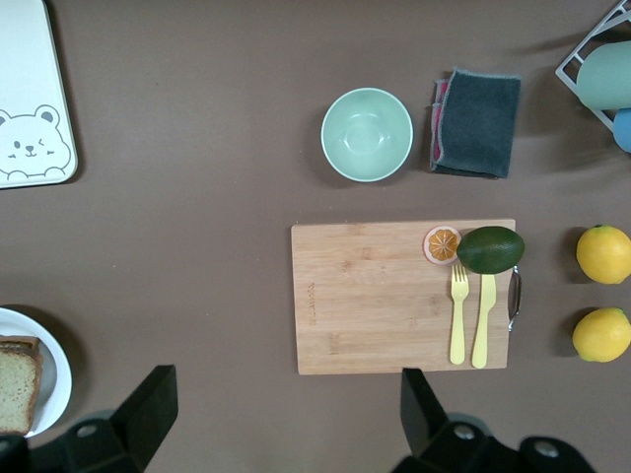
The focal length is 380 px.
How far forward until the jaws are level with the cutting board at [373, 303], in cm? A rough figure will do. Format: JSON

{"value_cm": 41}

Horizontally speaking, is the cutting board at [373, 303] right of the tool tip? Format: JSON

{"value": true}

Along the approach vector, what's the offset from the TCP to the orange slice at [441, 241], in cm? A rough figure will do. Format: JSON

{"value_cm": 40}

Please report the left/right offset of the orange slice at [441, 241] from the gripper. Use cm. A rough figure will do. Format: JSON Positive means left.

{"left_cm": -19}

